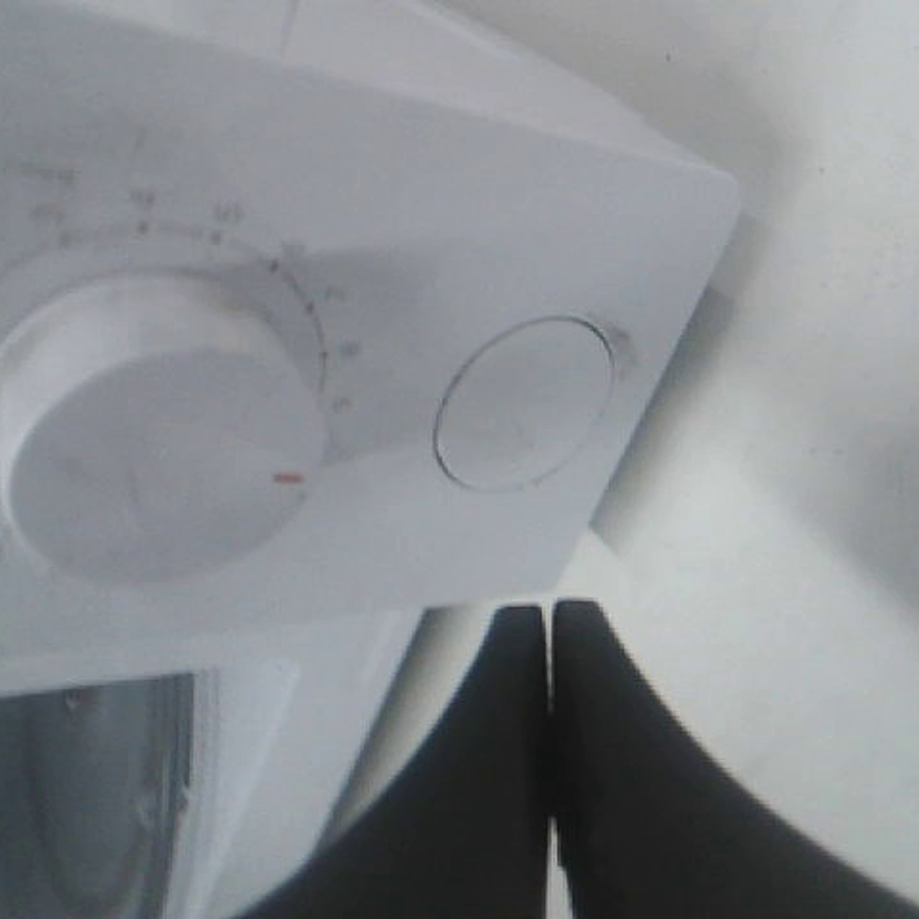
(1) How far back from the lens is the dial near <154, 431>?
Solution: about 11.0 centimeters
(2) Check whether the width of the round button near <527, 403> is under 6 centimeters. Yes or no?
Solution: yes
